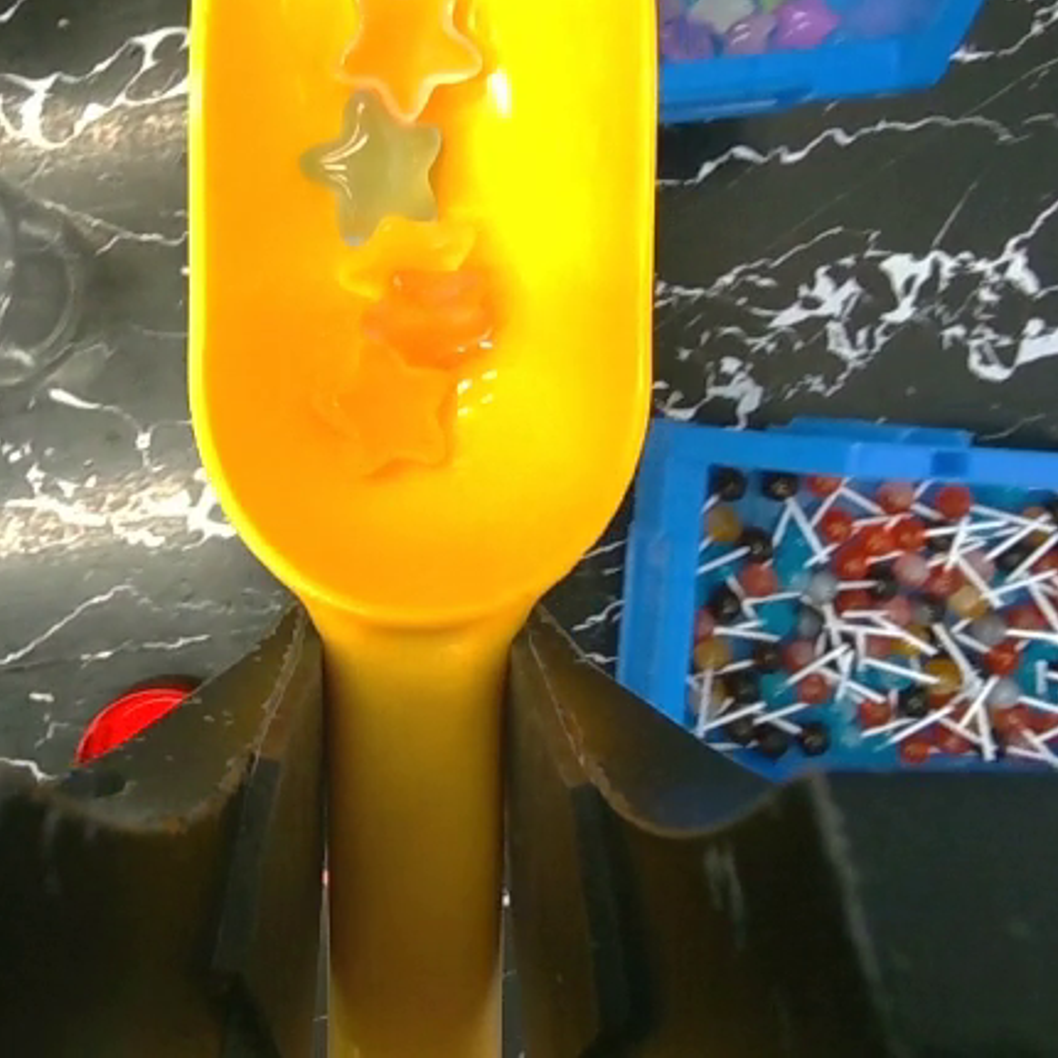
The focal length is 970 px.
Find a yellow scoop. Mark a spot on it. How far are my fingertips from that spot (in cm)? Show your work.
Where the fingertips would meet: at (416, 604), depth ~ 14.9 cm
Yellow scoop: at (421, 503), depth ~ 11.5 cm
Ahead = object depth - fingertip depth = 11.5 - 14.9 = -3.4 cm
Right of the fingertips ~ 0.1 cm
Down from the fingertips ~ -1.6 cm
Total distance = sqrt(ahead**2 + right**2 + down**2) = sqrt((-3.4)**2 + 0.1**2 + (-1.6)**2) = 3.8 cm
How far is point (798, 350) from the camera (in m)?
0.391
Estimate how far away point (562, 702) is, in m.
0.097
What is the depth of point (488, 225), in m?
0.114
